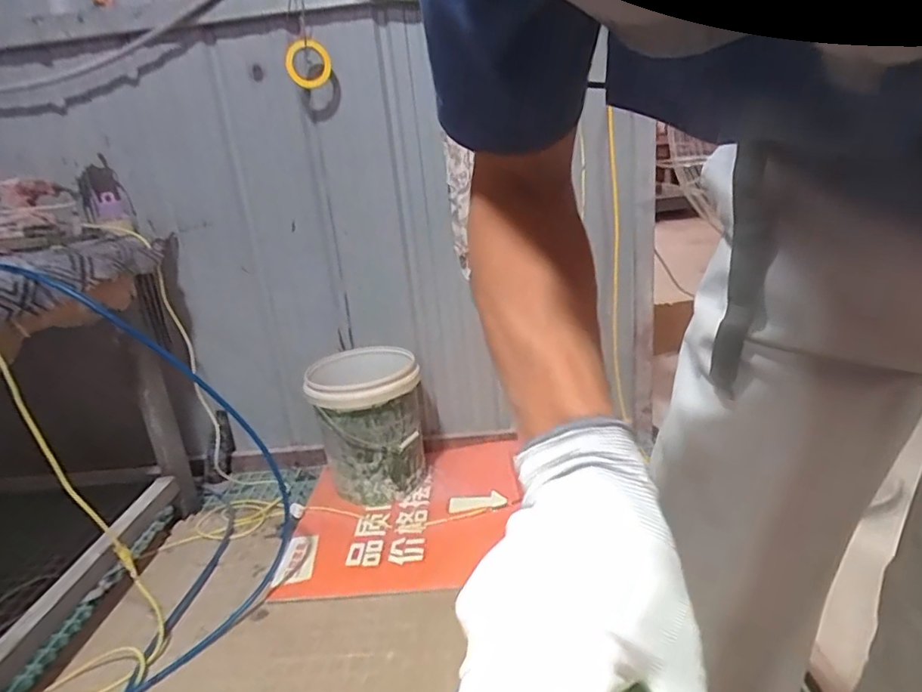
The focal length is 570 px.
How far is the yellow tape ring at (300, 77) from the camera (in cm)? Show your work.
Edges: (308, 37), (308, 90)
Actual size ≈ 13.4 cm
Size in pixels = 90 - 37 = 53 px
Depth = focal length · actual size / size in pixels = 570 · 13.4 / 53 = 144.1 cm
